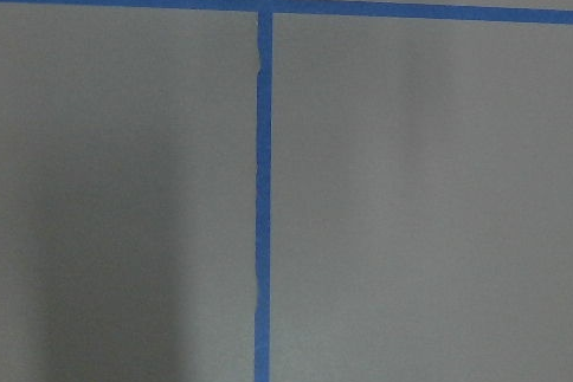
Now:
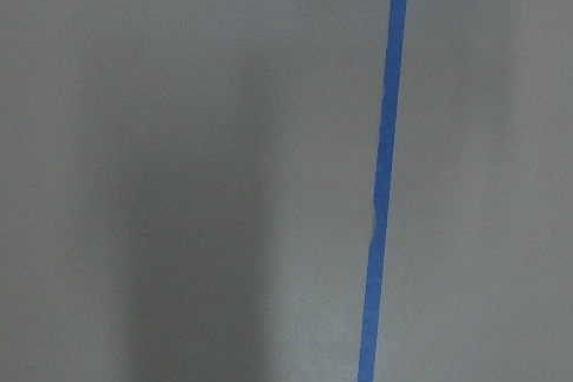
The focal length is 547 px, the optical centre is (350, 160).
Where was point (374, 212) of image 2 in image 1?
[256, 281]
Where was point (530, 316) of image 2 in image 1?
[411, 363]
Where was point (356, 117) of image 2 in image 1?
[233, 193]
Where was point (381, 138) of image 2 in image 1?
[258, 211]
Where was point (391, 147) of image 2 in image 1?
[267, 218]
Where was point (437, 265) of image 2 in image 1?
[320, 325]
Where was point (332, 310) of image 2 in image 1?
[222, 379]
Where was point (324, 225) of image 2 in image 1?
[209, 298]
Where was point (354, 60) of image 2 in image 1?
[226, 140]
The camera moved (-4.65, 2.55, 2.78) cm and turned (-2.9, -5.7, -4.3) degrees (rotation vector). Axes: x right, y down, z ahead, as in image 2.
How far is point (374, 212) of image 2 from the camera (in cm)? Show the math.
In image 1: (256, 281)
Lens distortion: small
Without the rotation = (256, 281) rotated by (2.9, 5.7, 4.3) degrees = (304, 246)
Shift in x = 304 - 374 = -70 px
Pixels from centre = 304 - 350 = -46 px
Depth = (focal length * move right - pixels from centre * move ahead) / shift = (547 * (-4.65) - (-46) * 2.78) / (-70) = (-2543.55 - (-127.88)) / (-70) = -2415.67 / (-70) = 34.5 cm
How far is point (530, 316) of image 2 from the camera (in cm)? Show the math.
In image 1: (411, 363)
Lens distortion: small
Without the rotation = (411, 363) rotated by (2.9, 5.7, 4.3) degrees = (451, 341)
Shift in x = 451 - 530 = -79 px
Pixels from centre = 451 - 350 = 101 px
Depth = (focal length * move right - pixels from centre * move ahead) / shift = (547 * (-4.65) - 101 * 2.78) / (-79) = (-2543.55 - 280.78) / (-79) = -2824.33 / (-79) = 35.8 cm
